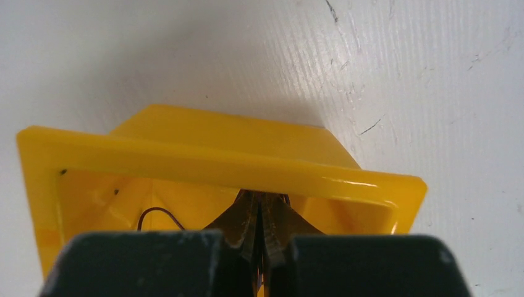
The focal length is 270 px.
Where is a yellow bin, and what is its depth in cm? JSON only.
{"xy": [175, 161], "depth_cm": 7.6}
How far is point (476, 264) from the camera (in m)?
0.206
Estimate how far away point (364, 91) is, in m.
0.149
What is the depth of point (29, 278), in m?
0.189
